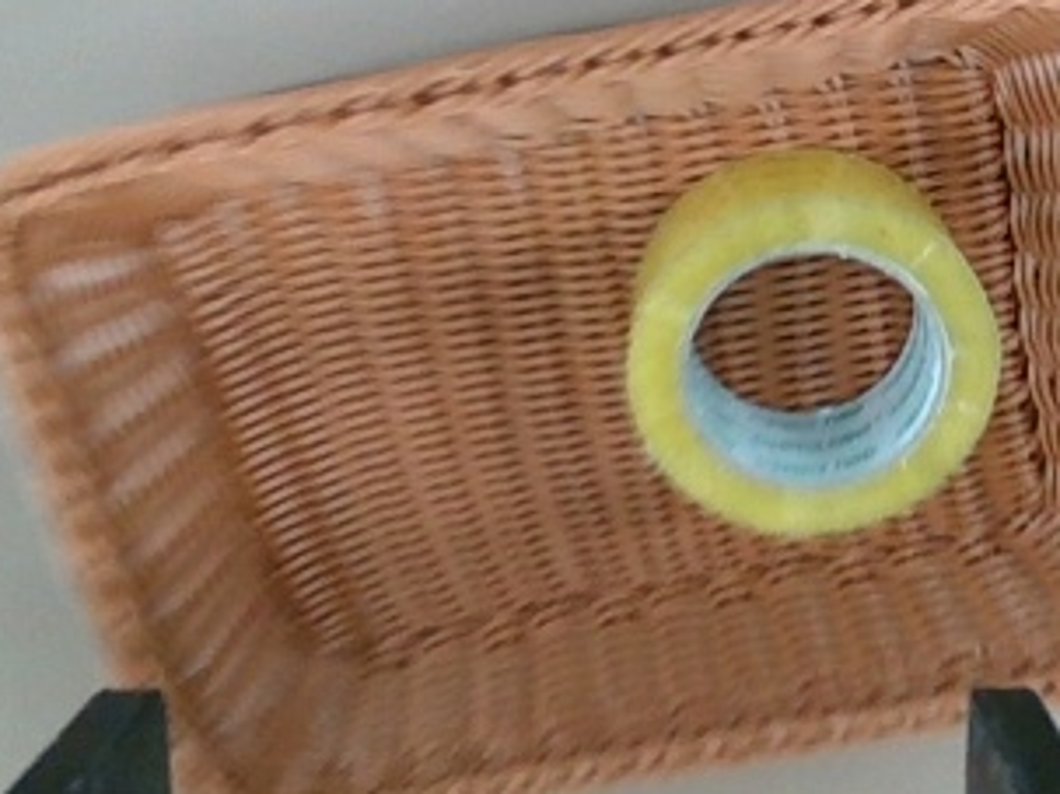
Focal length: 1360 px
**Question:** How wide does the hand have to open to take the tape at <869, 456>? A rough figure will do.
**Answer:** ~109 mm

